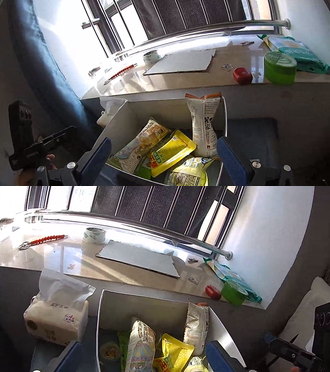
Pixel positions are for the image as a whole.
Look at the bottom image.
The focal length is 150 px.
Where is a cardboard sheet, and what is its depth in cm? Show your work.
Location: (139, 257)
Opposite edges: (102, 247), (174, 267)
Size in the image = √((174 - 102)² + (267 - 247)²) = 75 px
Physical size ≈ 27.7 cm
Distance = focal length × physical size / size in the image = 150 × 27.7 / 75 = 55.4 cm
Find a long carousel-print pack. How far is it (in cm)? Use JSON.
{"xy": [140, 354], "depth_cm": 26.1}
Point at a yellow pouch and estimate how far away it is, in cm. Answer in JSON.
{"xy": [172, 356], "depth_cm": 31.8}
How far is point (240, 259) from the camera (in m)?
0.77
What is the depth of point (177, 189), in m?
0.59
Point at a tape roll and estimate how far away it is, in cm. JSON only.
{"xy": [94, 236], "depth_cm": 51.9}
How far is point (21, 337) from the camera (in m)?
0.34
